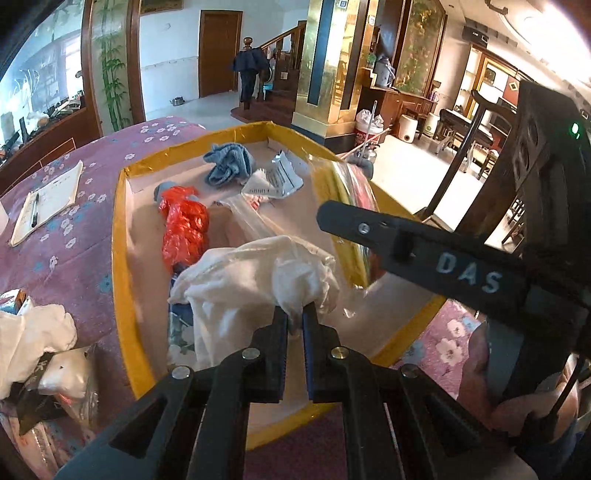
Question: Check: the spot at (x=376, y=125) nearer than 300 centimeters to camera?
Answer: Yes.

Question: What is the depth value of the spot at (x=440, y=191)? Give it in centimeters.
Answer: 67.9 centimeters.

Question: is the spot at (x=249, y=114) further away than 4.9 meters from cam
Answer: No.

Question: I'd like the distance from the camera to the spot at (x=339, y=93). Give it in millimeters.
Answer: 1595 millimeters.

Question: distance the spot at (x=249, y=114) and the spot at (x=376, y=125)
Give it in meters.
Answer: 1.643 meters.

